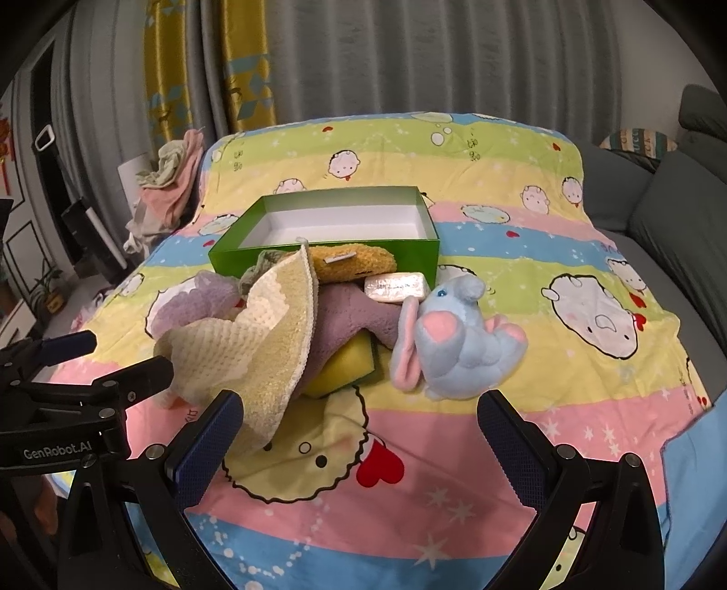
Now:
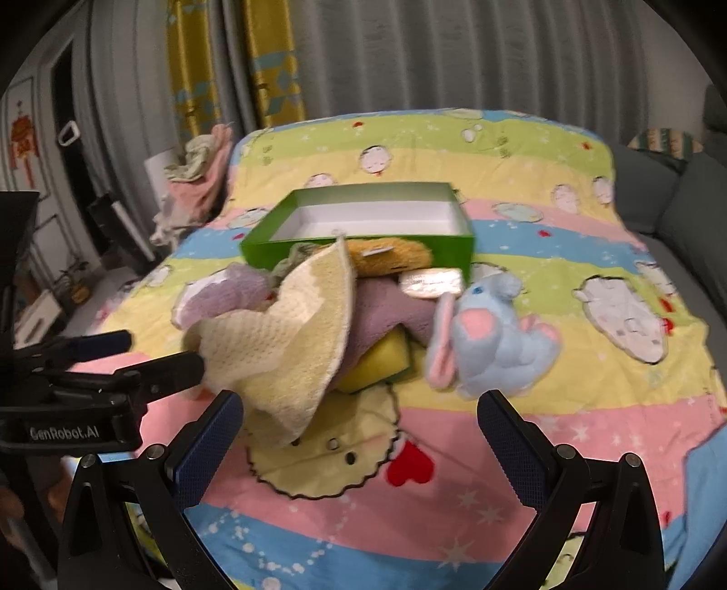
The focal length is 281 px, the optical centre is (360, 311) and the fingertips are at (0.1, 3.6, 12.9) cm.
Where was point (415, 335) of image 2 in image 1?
[380, 338]
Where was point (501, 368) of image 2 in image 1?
[466, 368]
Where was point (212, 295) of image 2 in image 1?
[182, 304]
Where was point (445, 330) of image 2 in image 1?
[408, 333]
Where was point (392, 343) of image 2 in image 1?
[357, 347]
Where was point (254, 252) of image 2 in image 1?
[222, 260]
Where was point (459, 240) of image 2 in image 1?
[424, 244]
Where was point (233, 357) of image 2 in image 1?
[203, 365]
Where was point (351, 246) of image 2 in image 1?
[315, 253]
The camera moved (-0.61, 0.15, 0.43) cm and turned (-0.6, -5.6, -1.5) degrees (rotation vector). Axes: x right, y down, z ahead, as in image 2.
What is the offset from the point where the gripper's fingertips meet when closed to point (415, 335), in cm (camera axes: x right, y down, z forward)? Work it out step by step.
Match in image 1: (380, 338)
Lens distortion: small
With the camera's turn undone = (380, 338) rotated by (0.6, 5.6, 1.5) degrees = (407, 336)
Disparity in x = 407 - 415 = -8 px, too small to triangulate
Depth: about 21.7 cm
Right of the camera = (x - centre x) * depth / focal length = (415 - 360) * 21.7 / 281 = 4.2 cm
Down from the camera = (y - centre y) * depth / focal length = (335 - 311) * 21.7 / 281 = 1.9 cm
Offset = (right, down, depth) - fingertips = (4.2, 1.9, 21.7) - (0.1, 3.6, 12.9) = (4.1, -1.7, 8.8) cm
Would the fingertips close on that exact spot? no
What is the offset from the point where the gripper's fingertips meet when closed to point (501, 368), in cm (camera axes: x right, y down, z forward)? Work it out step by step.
Match in image 1: (466, 368)
Lens distortion: too large to triangulate
Depth: about 17.2 cm
Right of the camera: about 9.6 cm
Down from the camera: about 3.9 cm
Offset = (right, down, depth) - fingertips = (9.6, 3.9, 17.2) - (0.1, 3.6, 12.9) = (9.5, 0.3, 4.3) cm
Would the fingertips close on that exact spot? no
